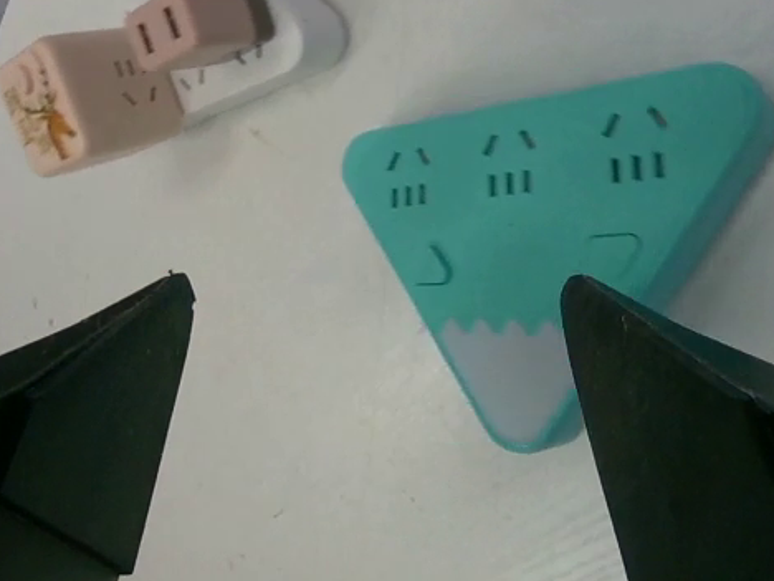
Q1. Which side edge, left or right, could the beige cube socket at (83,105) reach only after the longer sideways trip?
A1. Right

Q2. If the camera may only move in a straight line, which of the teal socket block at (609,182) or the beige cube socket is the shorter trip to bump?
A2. The teal socket block

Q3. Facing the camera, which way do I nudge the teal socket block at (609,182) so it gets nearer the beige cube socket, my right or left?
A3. Right

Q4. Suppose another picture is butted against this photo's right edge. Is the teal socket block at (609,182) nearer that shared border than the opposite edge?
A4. Yes

